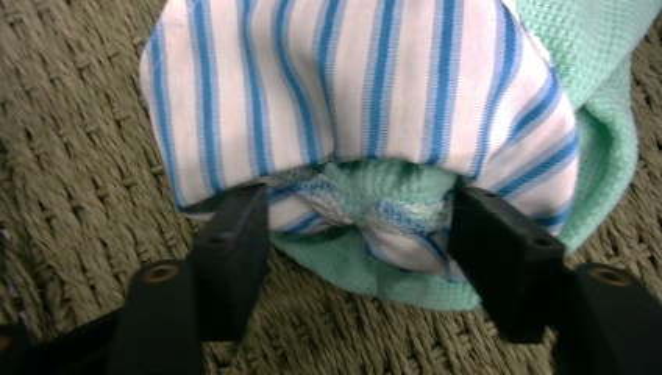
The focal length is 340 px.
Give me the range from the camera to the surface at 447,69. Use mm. 69 mm or so.
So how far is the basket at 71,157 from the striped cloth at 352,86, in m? roughly 0.116 m
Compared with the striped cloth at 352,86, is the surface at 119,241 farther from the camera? Yes
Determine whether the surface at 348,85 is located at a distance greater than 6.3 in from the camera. No
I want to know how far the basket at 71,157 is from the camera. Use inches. Around 5.0 in.
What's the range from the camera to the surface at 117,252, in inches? Roughly 4.9 in from the viewpoint.
